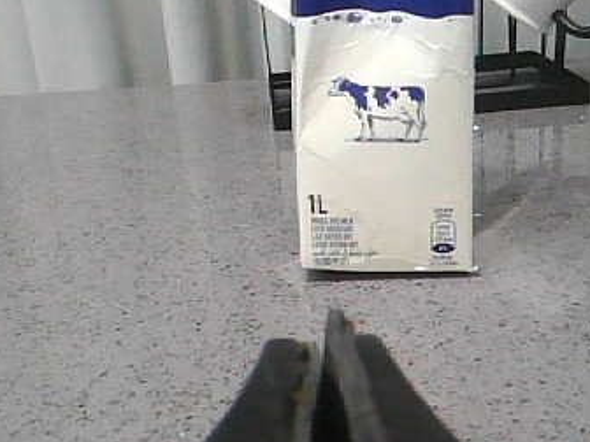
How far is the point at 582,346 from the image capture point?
30.8 cm

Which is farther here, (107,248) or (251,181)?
(251,181)

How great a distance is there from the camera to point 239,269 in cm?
39.8

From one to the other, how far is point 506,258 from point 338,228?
0.080 m

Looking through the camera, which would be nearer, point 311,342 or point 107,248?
point 311,342

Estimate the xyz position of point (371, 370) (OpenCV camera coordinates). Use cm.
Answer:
(0.9, 1.8, 10.6)

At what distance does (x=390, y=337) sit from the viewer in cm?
32.6

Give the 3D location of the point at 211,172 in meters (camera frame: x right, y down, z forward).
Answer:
(-0.052, -0.030, 0.534)

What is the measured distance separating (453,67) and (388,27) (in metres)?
0.030

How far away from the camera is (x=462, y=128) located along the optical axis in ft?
1.120

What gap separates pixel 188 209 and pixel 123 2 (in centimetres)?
36.3

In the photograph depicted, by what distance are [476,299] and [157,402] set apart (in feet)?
0.441

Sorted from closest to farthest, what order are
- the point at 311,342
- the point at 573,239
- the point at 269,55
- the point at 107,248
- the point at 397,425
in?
the point at 397,425, the point at 311,342, the point at 573,239, the point at 107,248, the point at 269,55

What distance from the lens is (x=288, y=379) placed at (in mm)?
104

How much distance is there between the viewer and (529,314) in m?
0.333

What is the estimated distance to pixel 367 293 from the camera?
362mm

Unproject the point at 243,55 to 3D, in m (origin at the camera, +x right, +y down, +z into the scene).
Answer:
(-0.047, -0.152, 0.786)

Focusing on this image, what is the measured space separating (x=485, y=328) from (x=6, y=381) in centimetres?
18.0

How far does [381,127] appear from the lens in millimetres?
344

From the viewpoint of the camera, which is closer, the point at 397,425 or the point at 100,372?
the point at 397,425

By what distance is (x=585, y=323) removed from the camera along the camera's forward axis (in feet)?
1.062

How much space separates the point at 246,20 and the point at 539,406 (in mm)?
566

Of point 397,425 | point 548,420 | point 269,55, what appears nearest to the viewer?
point 397,425
